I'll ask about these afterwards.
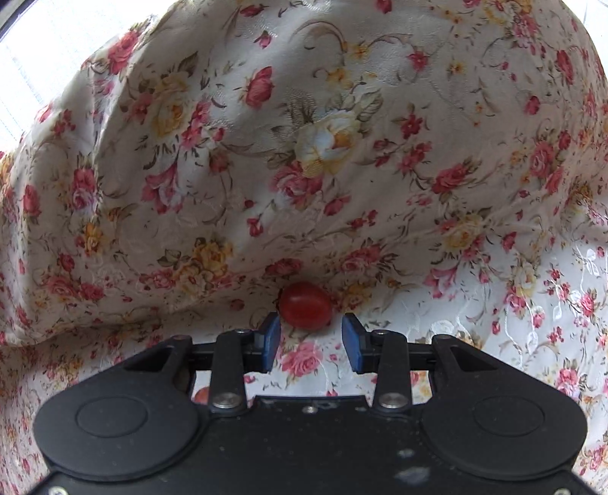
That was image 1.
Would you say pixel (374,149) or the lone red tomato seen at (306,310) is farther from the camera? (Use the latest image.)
the lone red tomato seen at (306,310)
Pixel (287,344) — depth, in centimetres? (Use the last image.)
20.2 centimeters
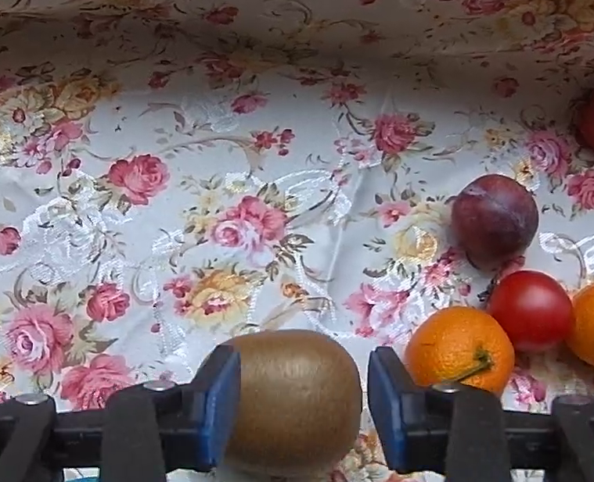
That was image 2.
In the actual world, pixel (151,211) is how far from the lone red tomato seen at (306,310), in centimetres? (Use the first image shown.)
11.8 centimeters
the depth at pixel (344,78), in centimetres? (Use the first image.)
10.8 centimeters
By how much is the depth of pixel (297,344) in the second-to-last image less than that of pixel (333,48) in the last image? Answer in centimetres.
8.1 centimeters
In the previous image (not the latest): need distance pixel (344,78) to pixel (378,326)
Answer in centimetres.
16.2 centimeters
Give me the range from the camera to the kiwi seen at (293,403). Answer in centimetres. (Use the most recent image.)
17.9 centimeters
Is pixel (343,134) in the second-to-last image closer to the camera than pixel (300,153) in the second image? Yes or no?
yes
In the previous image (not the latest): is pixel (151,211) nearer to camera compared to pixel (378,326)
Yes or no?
yes
